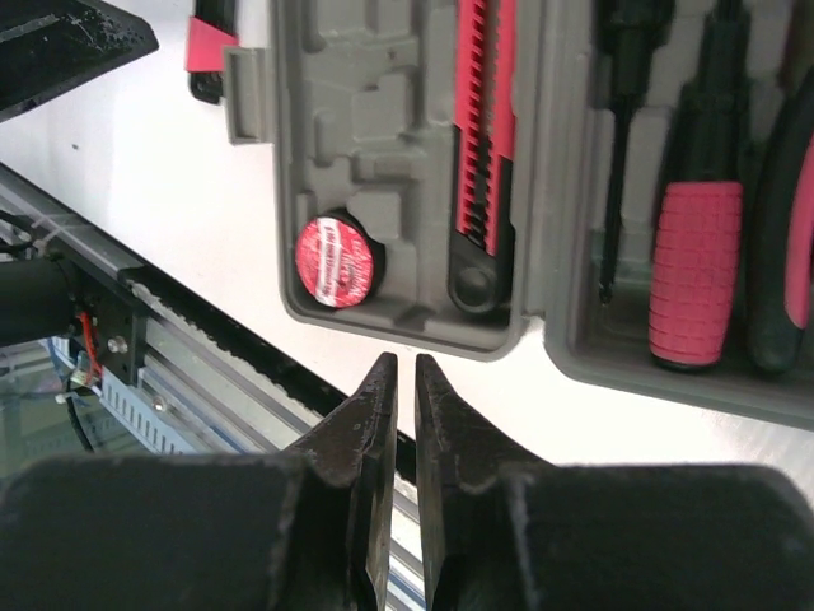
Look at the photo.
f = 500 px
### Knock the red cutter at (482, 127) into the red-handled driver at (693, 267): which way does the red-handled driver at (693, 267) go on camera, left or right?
Right.

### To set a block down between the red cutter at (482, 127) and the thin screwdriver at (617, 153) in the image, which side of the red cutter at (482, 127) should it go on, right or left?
Right.

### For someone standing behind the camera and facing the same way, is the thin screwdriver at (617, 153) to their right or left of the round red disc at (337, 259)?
Right.

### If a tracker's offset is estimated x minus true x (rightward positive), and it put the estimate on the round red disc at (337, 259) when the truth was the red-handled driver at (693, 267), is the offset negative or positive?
Negative.

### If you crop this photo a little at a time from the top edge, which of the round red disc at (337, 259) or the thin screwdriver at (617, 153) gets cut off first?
The thin screwdriver.

